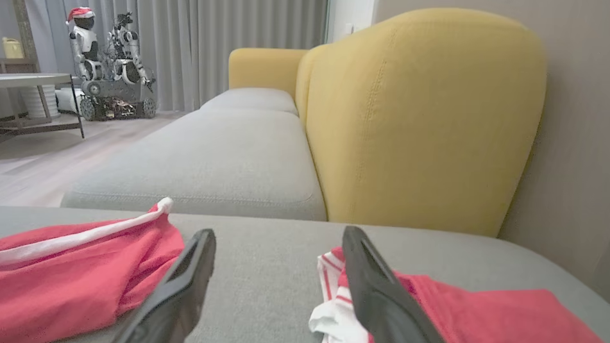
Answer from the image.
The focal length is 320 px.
Is the striped garment near <11, 303> less than 5in out from the lens?
A: No
B: Yes
A
What's the camera depth reading for pixel <594, 53>?
A: 32.8in
B: 19.7in
B
is pixel <13, 340> behind pixel <135, 170> depth-wise
A: No
B: Yes
A
Give the depth of pixel <25, 97> relative to the camera.
A: 653.0in
B: 197.2in
C: 108.4in
D: 358.8in
C
Is pixel <563, 179> nearer than 9in to the camera or not?
A: Yes
B: No
B
Pixel <133, 192> or pixel <485, 50>, which one's closer?
A: pixel <133, 192>
B: pixel <485, 50>
B
Find the real distance, not the image one, between the striped garment near <11, 303> and pixel <13, 340>.
A: 1.1in
B: 1.7in
A
